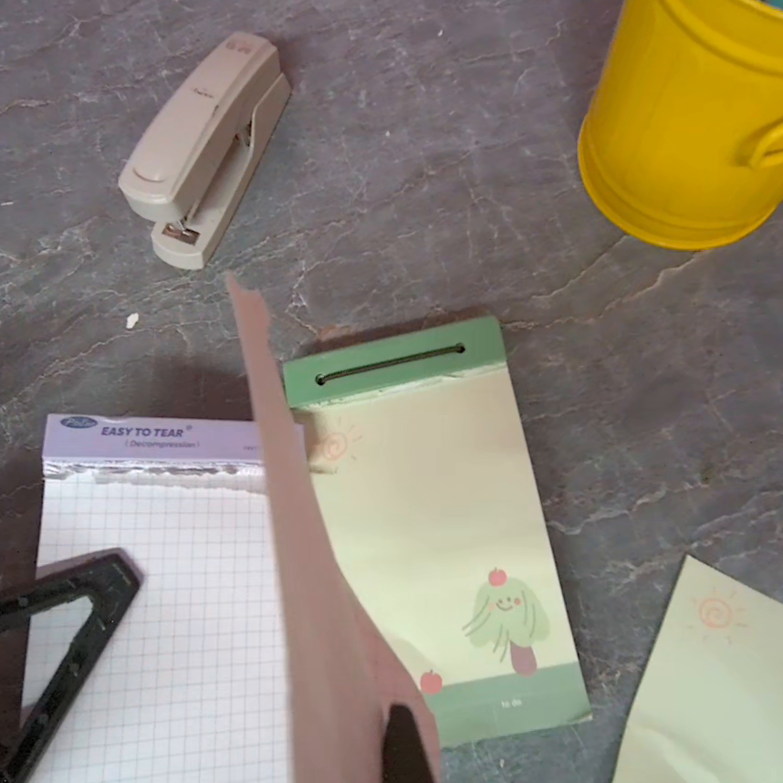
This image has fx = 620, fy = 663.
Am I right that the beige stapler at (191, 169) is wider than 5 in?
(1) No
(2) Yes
(1) No
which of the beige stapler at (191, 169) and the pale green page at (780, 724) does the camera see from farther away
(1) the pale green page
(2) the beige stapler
(2) the beige stapler
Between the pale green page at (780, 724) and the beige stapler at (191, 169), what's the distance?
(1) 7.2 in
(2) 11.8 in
(2) 11.8 in
